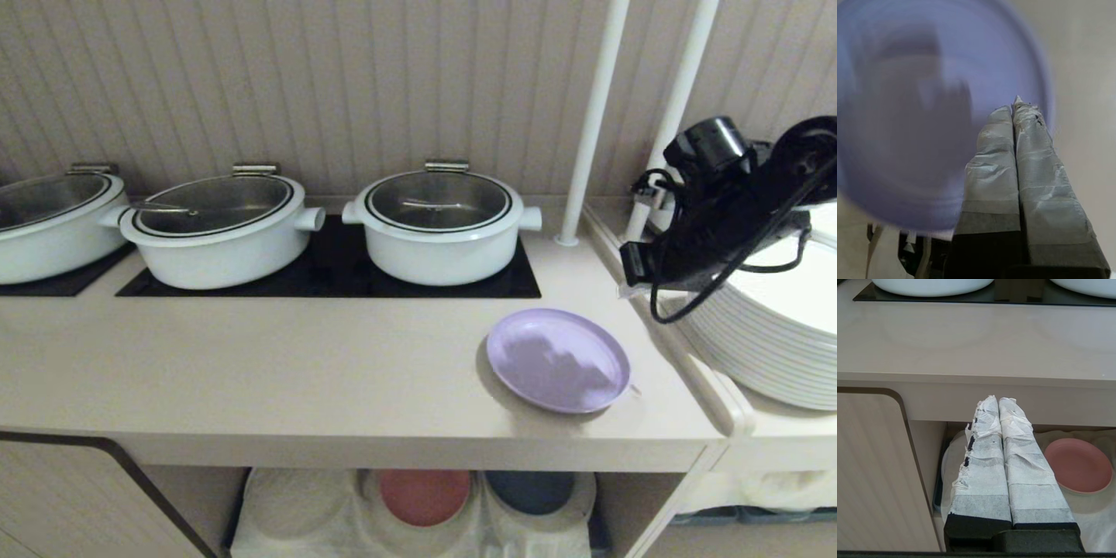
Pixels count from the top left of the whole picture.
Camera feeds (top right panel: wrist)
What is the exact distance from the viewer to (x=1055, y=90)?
22.6 cm

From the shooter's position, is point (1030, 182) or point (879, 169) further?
point (879, 169)

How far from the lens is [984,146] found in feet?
0.357

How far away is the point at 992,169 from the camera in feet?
0.327

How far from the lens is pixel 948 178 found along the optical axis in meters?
0.253

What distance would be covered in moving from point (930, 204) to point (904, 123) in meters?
0.071

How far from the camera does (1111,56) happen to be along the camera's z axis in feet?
0.701

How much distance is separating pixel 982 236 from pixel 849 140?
21.7 centimetres

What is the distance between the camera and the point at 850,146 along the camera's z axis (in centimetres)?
26.4

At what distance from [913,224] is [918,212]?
0.45 inches

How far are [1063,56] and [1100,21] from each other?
35 millimetres

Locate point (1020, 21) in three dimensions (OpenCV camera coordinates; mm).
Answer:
(32, -85, 217)

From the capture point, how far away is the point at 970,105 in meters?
0.238

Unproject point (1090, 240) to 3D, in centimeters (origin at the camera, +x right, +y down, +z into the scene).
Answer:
(2.8, 2.5, 7.3)

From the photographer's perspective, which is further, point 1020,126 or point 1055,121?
point 1055,121

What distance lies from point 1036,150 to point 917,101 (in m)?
0.162

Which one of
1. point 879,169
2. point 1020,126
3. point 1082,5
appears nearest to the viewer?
point 1020,126

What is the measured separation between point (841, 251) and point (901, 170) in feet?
3.954

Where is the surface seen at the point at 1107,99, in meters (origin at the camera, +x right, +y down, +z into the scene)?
(0.097, -0.030, 0.220)

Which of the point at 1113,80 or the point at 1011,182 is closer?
the point at 1011,182

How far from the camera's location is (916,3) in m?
0.227

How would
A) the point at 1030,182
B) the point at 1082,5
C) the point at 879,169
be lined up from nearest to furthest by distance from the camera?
the point at 1030,182 < the point at 1082,5 < the point at 879,169

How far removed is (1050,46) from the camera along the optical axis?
8.65 inches
